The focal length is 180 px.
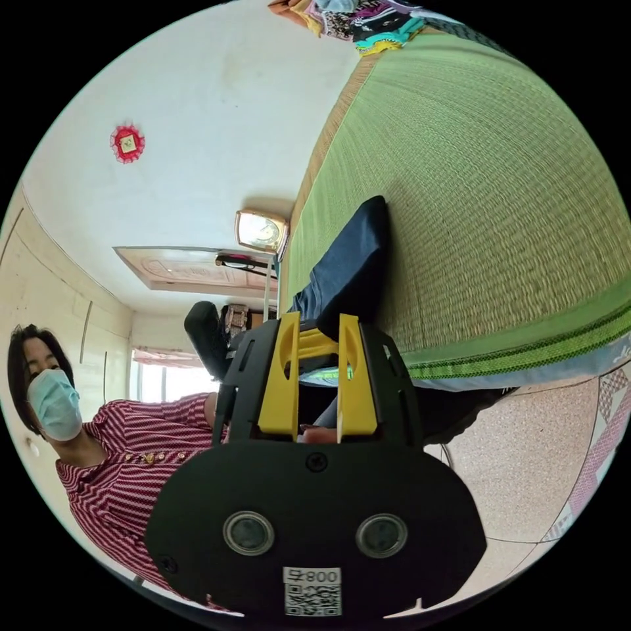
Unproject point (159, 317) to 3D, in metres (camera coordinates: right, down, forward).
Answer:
(-3.811, -0.110, 3.456)

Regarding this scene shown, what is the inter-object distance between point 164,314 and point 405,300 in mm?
5028

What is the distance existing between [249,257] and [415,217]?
2.073 metres

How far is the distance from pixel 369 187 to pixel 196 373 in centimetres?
491.3

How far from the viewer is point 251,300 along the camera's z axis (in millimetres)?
3224

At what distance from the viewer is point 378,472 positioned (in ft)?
0.138

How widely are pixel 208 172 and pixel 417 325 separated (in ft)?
5.162

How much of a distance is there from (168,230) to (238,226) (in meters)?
0.818

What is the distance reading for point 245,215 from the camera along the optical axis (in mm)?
1329

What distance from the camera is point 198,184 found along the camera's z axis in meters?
0.992

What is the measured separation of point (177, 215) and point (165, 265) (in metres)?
1.202

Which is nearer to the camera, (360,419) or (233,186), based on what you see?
(360,419)

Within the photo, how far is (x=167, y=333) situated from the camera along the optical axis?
346.4 cm

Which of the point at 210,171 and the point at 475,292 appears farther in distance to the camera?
the point at 210,171

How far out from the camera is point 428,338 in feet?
0.682

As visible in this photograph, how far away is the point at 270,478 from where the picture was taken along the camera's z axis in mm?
41

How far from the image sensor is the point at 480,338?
0.464 ft

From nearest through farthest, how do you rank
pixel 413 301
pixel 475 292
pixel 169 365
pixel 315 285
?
pixel 475 292, pixel 413 301, pixel 315 285, pixel 169 365

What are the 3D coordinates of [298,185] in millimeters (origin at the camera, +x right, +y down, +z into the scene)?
(-155, -1014, 1153)

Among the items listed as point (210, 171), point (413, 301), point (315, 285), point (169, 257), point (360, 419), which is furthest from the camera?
point (169, 257)

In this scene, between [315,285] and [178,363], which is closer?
[315,285]

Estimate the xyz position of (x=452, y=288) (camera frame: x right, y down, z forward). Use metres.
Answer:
(0.153, -0.038, 0.178)

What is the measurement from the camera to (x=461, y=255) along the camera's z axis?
0.165 m
